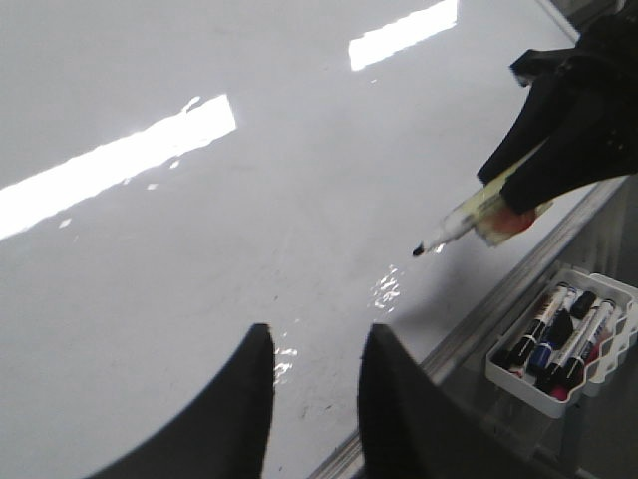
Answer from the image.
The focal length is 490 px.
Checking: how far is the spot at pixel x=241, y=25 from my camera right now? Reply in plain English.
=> Roughly 15.3 inches from the viewpoint.
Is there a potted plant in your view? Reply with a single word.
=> No
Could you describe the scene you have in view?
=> A large, pale, shiny board with bright reflections and faint specks fills most of the view. On the right, a black gripper holds a pale object with a reddish part near the board, and a small white container of markers sits below it. Two dark, blurry fingers reach up from the bottom edge, and they are most likely my own gripper.
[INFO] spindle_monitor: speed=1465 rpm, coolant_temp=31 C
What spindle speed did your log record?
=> The log recorded a spindle speed of 1465 rpm.
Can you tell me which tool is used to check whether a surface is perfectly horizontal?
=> A spirit level
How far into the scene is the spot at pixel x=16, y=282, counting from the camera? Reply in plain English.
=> That's 10.2 inches.
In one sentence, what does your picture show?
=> It shows a glossy whiteboard with a dark gripper holding something close to it and a white tray of markers nearby.
